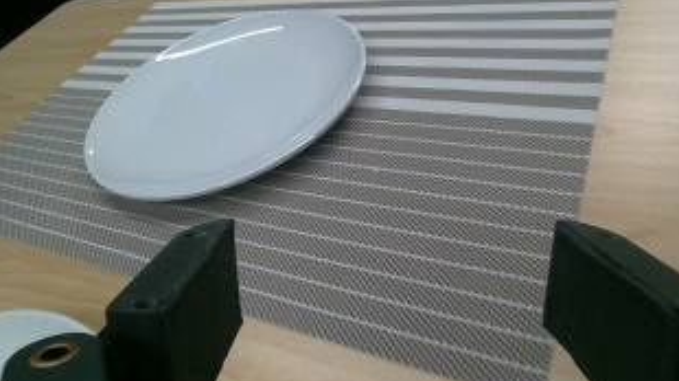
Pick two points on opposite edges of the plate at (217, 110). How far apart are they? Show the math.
Physical span ≈ 19.7 cm
Edge pixels: (90, 172), (360, 37)
Span in pixels = √((360 - 90)² + (172 - 37)²) = 302 px
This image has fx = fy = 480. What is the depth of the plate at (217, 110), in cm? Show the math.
Distance = focal length × physical span / span in pixels = 480 × 19.7 / 302 = 31.3 cm
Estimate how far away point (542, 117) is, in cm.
25.9
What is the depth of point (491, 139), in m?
0.258
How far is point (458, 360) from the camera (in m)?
0.185
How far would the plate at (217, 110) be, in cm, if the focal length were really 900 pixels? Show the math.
Distance = focal length × physical span / span in pixels = 900 × 19.7 / 302 = 58.7 cm
